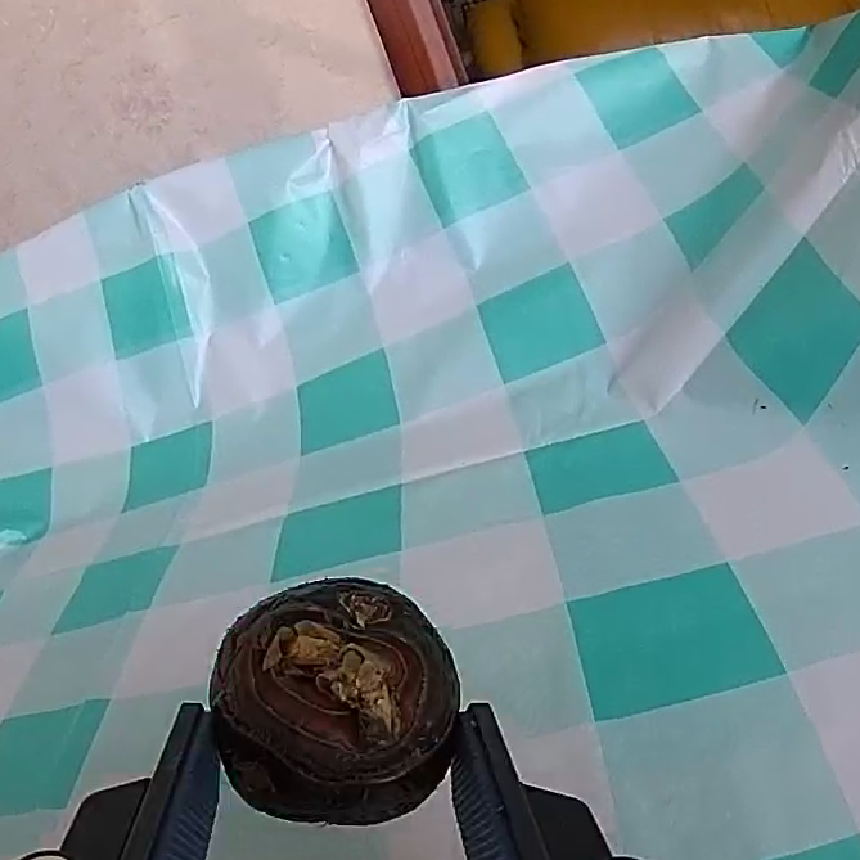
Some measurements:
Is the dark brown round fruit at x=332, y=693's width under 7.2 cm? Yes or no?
Yes
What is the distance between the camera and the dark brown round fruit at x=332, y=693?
Approximately 11.3 cm
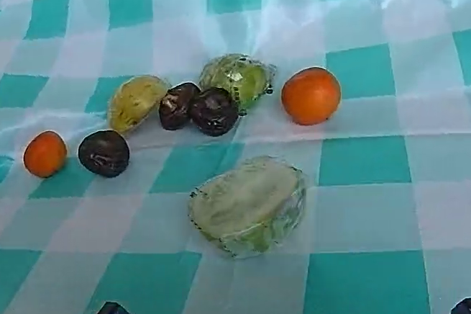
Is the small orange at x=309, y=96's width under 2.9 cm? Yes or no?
No
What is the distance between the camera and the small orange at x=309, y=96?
Approximately 31.8 cm
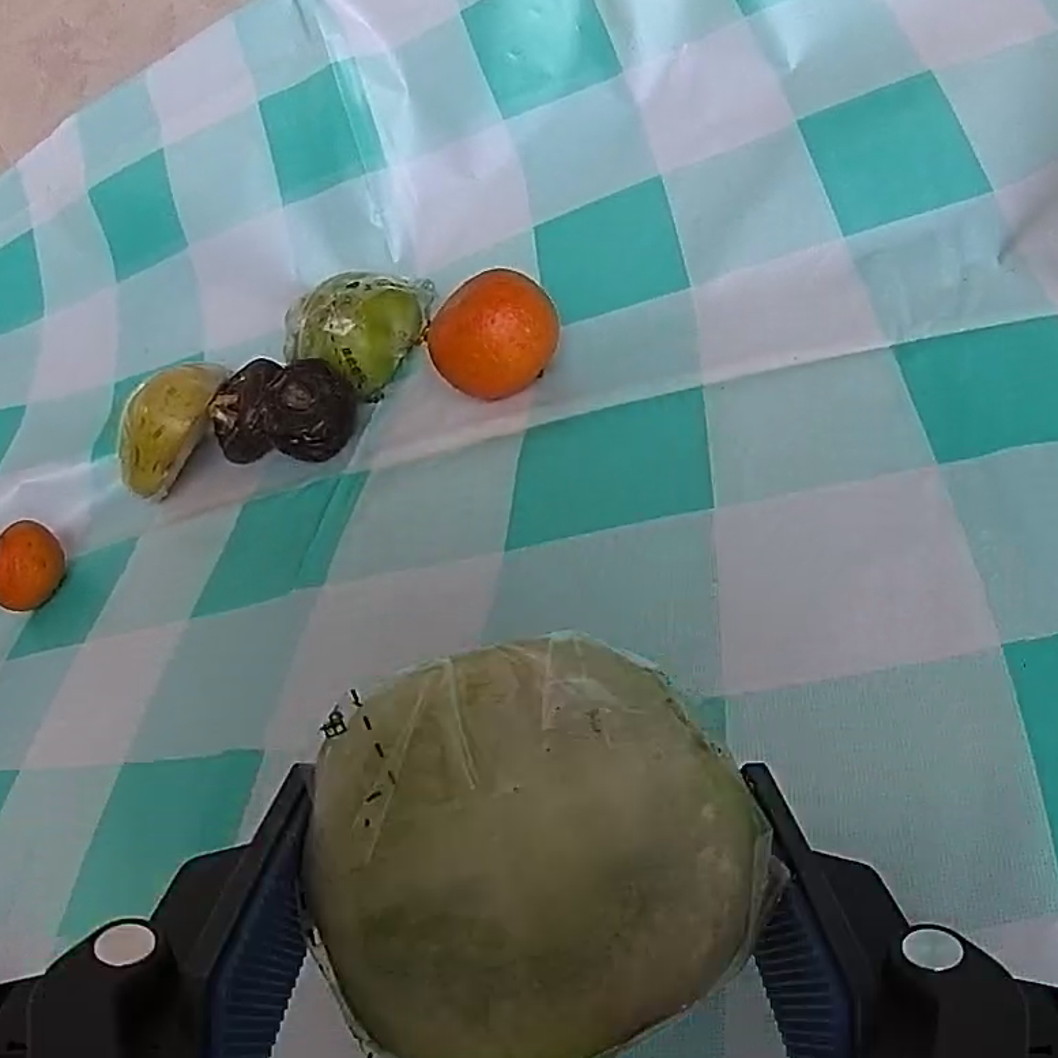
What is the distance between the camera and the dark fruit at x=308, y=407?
Approximately 29.6 cm
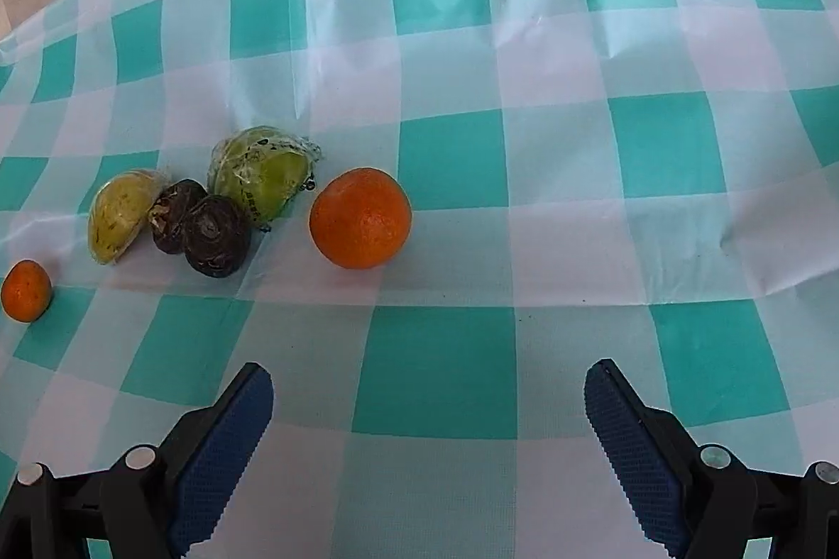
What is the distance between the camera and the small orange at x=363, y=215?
Approximately 17.7 cm
